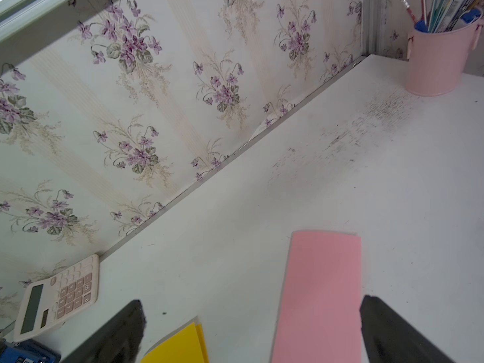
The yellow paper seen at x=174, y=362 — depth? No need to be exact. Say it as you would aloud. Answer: Three hundred twenty-eight millimetres
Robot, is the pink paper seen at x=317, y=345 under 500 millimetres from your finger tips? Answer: Yes
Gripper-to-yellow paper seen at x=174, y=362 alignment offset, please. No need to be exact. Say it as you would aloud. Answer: One hundred twenty millimetres to the left, then two hundred eighty-two millimetres down
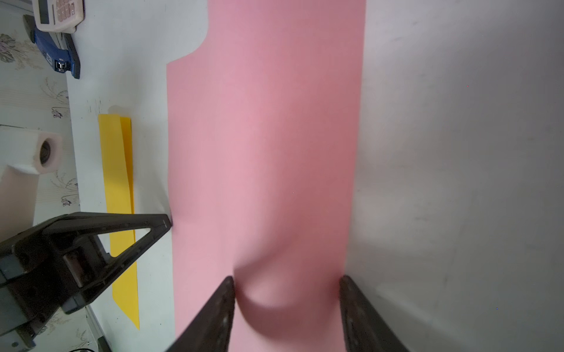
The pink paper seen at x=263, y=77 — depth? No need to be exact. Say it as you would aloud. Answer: Ninety-one millimetres
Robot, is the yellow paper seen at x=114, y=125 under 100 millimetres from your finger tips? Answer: No
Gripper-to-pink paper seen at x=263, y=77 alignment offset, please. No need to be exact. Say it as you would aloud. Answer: Ten millimetres to the left, then eighty-five millimetres up
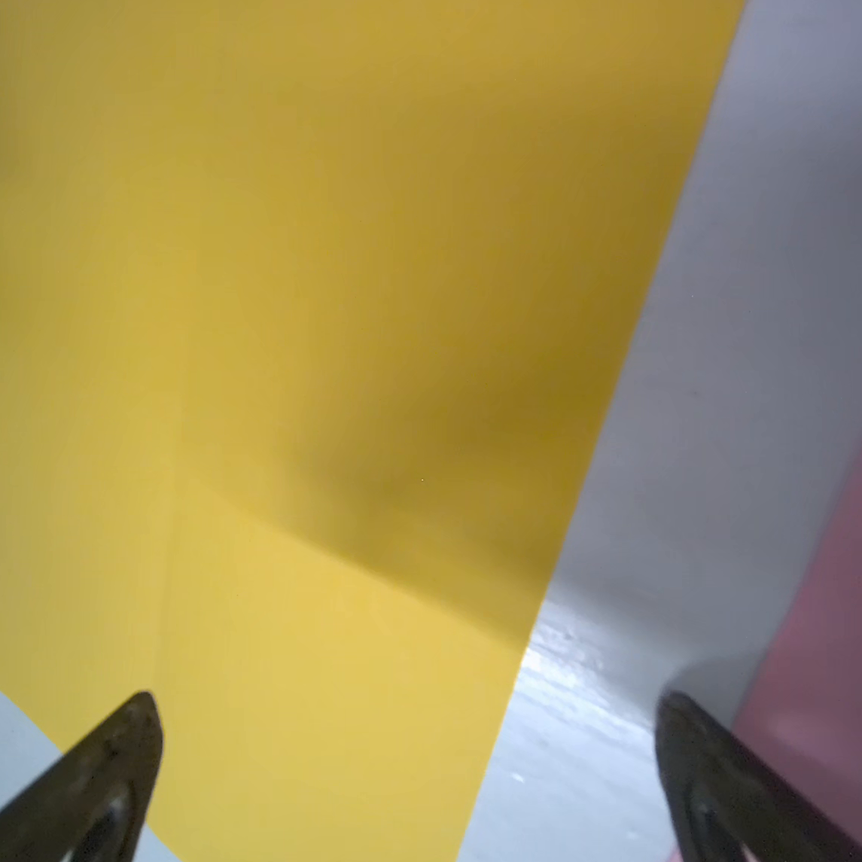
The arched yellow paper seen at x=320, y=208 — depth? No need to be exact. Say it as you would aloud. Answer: One hundred eleven millimetres
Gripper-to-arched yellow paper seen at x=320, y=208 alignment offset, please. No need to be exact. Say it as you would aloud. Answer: Eighteen millimetres to the left, then seventy-nine millimetres up
